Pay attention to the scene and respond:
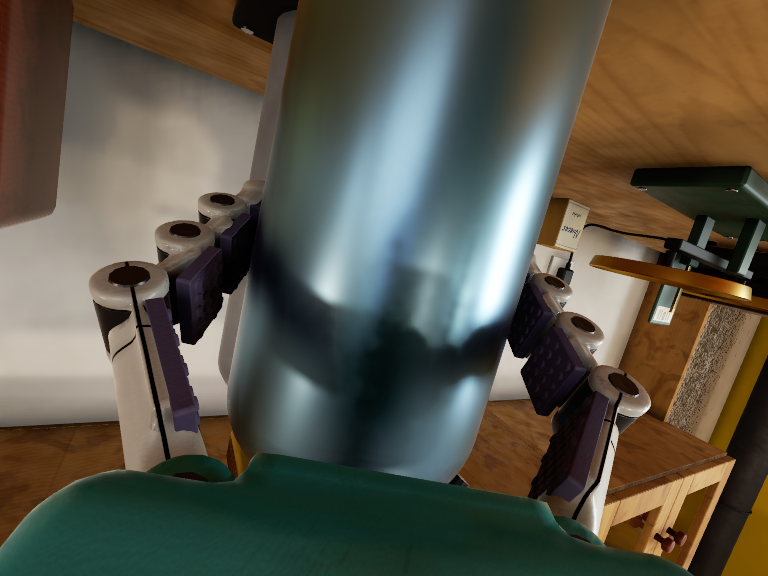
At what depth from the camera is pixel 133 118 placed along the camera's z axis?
0.425 m

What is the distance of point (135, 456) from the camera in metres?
0.059

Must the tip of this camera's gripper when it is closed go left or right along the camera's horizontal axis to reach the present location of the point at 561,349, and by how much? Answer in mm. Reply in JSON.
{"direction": "right", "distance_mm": 49}

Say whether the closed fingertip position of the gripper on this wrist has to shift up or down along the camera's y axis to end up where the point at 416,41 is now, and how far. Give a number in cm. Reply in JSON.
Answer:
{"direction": "up", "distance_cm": 4.0}

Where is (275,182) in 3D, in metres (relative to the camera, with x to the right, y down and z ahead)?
(-0.032, -0.031, 0.105)

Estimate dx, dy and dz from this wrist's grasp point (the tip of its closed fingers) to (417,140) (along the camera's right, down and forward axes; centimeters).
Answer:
(0.6, -1.9, -6.3)

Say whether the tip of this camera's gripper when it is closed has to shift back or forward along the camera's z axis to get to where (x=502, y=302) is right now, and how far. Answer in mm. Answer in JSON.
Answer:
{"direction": "back", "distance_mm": 43}

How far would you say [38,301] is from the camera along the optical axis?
42.7cm

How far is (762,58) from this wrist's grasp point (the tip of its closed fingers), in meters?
0.227

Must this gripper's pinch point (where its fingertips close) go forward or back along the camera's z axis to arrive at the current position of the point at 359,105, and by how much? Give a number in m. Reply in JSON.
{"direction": "back", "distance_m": 0.062}

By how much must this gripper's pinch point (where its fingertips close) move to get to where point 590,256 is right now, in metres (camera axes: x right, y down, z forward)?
(0.537, -0.066, 0.782)

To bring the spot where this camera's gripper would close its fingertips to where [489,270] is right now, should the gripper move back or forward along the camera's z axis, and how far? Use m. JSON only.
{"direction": "back", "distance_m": 0.051}

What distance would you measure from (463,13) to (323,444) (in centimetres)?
11.3

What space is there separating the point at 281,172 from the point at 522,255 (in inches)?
2.95

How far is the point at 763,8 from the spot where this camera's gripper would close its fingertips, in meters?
0.198

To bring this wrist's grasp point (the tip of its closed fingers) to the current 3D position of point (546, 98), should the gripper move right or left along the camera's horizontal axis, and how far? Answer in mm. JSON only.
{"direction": "right", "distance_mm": 39}

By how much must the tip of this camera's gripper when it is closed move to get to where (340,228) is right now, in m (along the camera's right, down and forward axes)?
(-0.014, 0.002, -0.058)

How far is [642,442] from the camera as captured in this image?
861mm

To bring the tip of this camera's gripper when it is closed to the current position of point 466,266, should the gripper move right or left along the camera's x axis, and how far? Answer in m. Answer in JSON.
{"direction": "right", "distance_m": 0.019}
